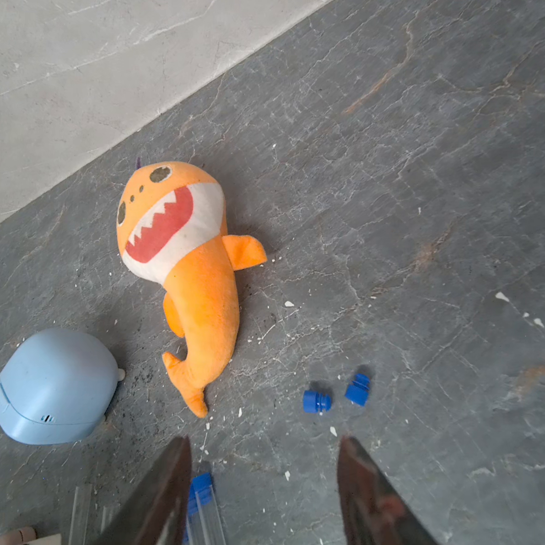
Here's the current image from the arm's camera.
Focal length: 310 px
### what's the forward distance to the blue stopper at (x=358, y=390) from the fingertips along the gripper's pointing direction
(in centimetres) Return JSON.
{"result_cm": 10.8}

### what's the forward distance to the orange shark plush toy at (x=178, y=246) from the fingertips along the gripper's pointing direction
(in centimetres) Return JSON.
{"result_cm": 18.4}

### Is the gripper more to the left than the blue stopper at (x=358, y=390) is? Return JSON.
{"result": true}

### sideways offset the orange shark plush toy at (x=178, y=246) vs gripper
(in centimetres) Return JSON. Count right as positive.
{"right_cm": -7.9}

